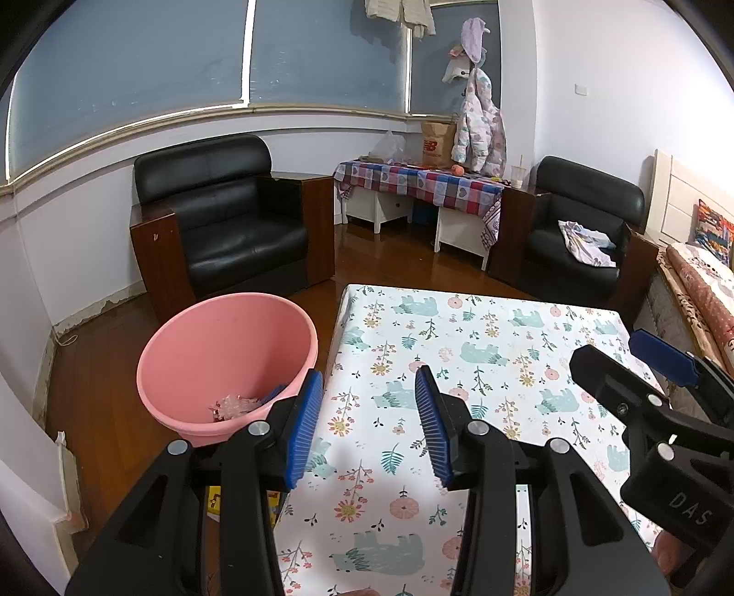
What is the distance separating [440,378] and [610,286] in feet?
4.155

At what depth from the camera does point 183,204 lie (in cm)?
110.7

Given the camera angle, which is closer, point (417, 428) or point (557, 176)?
point (417, 428)

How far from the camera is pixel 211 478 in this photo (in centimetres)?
6.1

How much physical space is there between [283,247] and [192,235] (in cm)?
45.8

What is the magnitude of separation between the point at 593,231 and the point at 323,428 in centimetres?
174.3

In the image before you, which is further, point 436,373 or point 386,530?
point 436,373

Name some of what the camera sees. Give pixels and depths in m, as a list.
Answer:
- pink basin (184, 353): 0.330 m
- floral-clothed counter (482, 349): 0.346 m

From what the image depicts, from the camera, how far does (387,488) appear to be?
0.646 feet

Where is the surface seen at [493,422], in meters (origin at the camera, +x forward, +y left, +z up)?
(0.252, -0.129, -0.123)

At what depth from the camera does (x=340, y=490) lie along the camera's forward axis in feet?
0.633

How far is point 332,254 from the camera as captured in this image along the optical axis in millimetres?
1390

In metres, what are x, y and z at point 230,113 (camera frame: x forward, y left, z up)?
(1.225, 0.800, 1.100)

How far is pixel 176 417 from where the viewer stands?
27.4 cm

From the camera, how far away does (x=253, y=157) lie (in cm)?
135.3

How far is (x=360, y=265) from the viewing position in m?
1.644

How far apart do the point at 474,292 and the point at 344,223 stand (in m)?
1.309

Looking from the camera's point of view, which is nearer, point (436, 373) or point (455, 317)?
point (436, 373)
